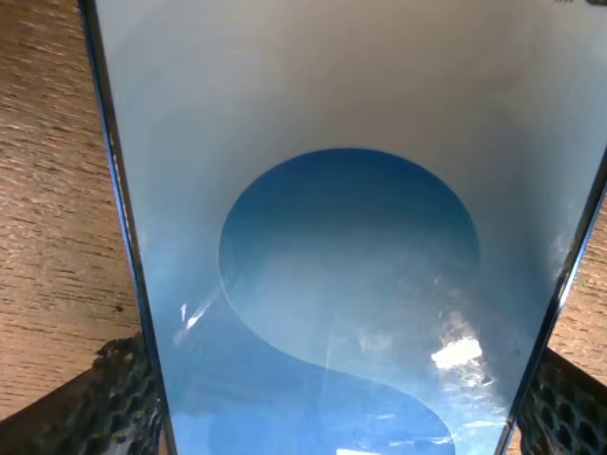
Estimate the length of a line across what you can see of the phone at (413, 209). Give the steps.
Physical span ≈ 7.3 cm
Opposite edges: (119, 209), (596, 209)
Span in pixels = 596 - 119 = 477 px
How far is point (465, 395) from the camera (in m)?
0.084
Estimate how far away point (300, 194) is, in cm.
6.7
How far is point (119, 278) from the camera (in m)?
0.087
